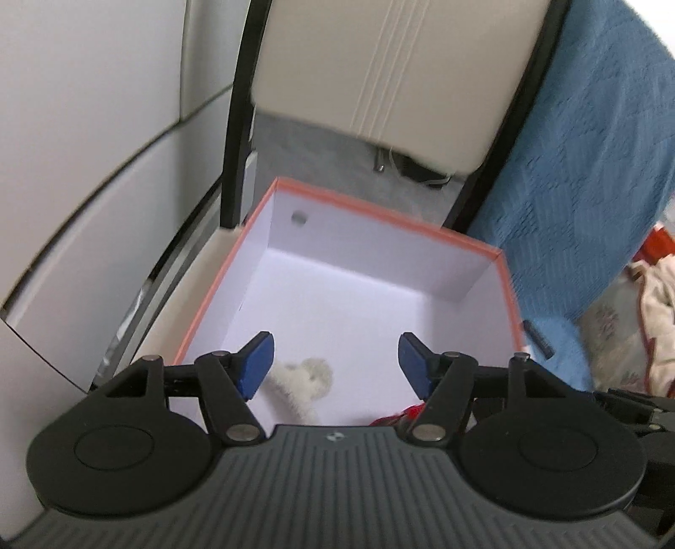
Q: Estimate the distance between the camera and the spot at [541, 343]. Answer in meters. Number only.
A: 0.450
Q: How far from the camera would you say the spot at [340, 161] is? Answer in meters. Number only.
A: 1.486
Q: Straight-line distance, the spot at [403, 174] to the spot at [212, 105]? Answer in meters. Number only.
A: 1.207
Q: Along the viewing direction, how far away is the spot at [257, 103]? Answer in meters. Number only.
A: 0.345
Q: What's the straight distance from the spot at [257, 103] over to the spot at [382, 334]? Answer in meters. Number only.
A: 0.332
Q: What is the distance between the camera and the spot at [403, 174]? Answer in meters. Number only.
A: 1.533
